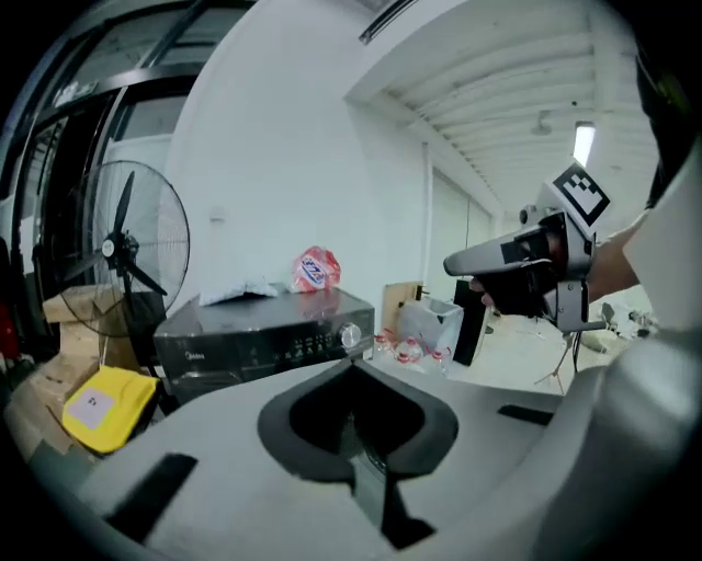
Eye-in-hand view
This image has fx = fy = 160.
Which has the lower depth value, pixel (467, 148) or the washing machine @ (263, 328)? the washing machine @ (263, 328)
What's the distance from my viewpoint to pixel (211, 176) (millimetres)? about 732 mm
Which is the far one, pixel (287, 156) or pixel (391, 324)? pixel (391, 324)
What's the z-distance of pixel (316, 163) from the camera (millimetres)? about 1075 mm
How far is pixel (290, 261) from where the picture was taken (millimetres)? about 1099 mm
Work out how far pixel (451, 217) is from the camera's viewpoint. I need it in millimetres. about 2375 mm
